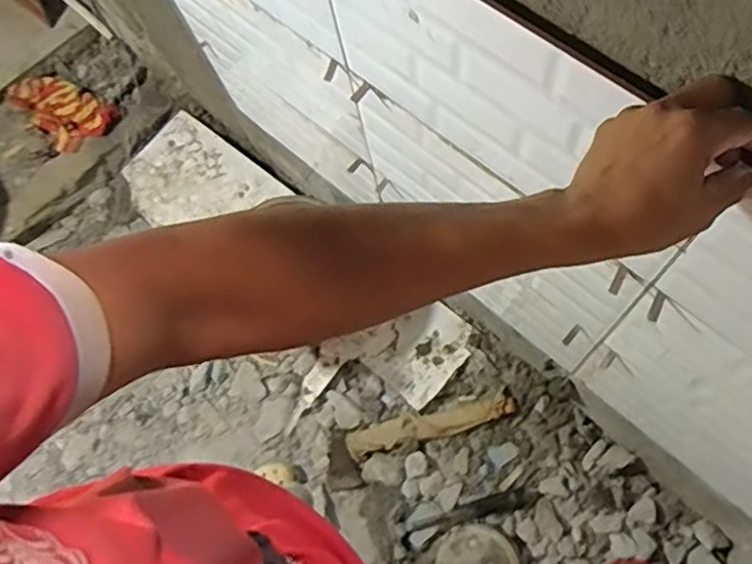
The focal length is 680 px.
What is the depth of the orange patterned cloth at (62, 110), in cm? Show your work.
Edge pixels: (17, 82), (78, 149)
Physical size ~ 21.1 cm
Size in pixels = sqrt((78 - 17)**2 + (149 - 82)**2) = 91 px
Distance from the camera = focal length * physical size / size in pixels = 680 * 21.1 / 91 = 157.7 cm
